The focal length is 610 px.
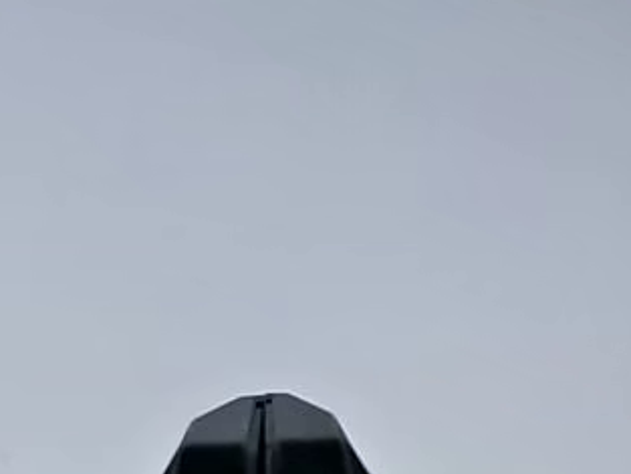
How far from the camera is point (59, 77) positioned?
21.54 inches

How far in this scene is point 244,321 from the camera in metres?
0.566

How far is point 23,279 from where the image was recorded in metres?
0.539

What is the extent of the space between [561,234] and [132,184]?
0.402m

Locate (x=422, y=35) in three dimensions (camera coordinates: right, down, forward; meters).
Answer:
(0.093, -0.174, 0.585)

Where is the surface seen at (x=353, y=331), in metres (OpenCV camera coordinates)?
(0.037, 0.091, 0.579)

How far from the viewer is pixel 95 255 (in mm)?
550

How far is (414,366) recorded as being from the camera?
23.10 inches

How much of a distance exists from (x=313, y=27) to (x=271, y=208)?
0.159 metres

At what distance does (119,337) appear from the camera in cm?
54.9

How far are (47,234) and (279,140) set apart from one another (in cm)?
22.4

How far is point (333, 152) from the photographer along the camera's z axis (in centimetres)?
57.4

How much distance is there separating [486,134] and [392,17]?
0.133 meters

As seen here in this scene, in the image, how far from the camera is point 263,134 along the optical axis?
1.864ft

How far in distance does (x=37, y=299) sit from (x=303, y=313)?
24.3cm

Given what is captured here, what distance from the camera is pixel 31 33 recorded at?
0.543 meters

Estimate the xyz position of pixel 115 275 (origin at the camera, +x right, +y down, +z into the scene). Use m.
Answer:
(-0.182, 0.035, 0.552)

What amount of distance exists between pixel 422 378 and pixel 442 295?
83mm
